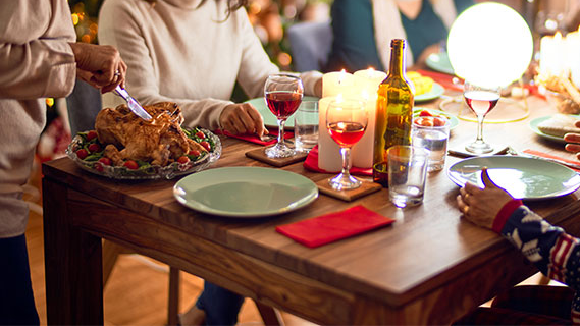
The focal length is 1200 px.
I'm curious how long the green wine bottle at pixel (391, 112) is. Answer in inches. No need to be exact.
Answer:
Roughly 12 inches
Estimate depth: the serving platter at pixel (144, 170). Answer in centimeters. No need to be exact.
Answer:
Roughly 237 centimeters
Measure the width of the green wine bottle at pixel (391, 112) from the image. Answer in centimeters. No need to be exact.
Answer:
Roughly 7 centimeters
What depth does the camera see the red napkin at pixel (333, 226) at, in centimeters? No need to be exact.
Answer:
Roughly 223 centimeters
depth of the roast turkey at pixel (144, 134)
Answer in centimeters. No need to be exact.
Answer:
Roughly 240 centimeters
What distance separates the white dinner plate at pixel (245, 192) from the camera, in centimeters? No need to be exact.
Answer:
Roughly 235 centimeters
